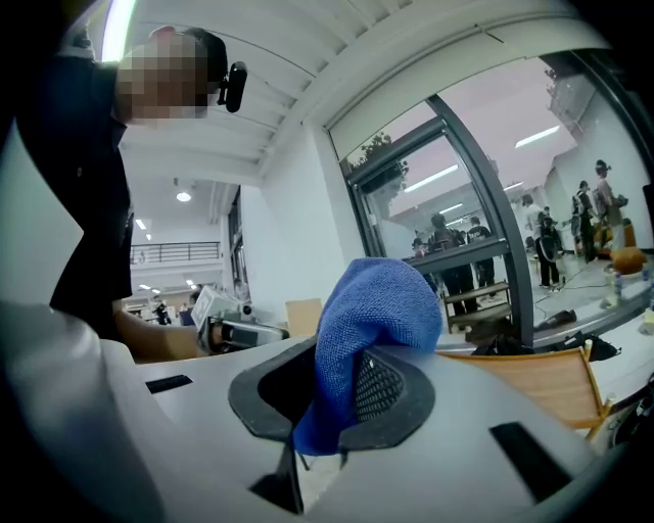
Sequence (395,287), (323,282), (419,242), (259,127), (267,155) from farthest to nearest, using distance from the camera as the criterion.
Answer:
(267,155), (259,127), (323,282), (419,242), (395,287)

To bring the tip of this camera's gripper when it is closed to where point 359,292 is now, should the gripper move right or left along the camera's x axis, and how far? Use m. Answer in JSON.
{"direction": "right", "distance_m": 0.022}

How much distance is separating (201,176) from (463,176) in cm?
259.9

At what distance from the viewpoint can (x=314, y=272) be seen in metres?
1.21

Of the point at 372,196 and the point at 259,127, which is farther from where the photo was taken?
the point at 259,127

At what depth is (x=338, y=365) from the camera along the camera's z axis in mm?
81

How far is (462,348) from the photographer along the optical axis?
77.4 centimetres

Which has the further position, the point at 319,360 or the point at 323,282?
the point at 323,282

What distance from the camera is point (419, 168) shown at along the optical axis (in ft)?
2.87

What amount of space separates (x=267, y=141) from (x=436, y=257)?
224.1 cm

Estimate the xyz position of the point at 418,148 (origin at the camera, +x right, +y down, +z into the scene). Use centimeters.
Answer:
(58.6, -77.6, 84.3)

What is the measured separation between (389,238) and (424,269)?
337 mm

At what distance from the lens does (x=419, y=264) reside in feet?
2.98

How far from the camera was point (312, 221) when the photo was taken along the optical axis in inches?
46.93

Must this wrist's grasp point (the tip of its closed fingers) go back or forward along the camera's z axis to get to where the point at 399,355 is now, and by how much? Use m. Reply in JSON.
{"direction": "back", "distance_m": 0.038}

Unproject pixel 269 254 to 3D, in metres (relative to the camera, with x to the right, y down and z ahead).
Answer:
(-0.795, -0.081, 1.843)

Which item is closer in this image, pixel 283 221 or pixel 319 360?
pixel 319 360

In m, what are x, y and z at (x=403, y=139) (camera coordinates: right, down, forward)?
(0.488, -0.851, 0.858)

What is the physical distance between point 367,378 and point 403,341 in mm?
30

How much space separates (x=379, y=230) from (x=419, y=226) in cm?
30.1

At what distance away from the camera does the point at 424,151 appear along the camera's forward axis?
0.83 meters

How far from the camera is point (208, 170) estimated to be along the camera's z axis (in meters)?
1.44

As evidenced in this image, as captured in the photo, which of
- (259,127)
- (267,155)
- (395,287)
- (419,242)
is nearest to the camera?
(395,287)

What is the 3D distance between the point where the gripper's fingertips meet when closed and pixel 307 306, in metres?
1.26

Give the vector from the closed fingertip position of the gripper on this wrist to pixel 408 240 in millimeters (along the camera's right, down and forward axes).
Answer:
(523, -196, 890)

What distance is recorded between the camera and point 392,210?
105.6 cm

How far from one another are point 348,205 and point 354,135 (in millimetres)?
648
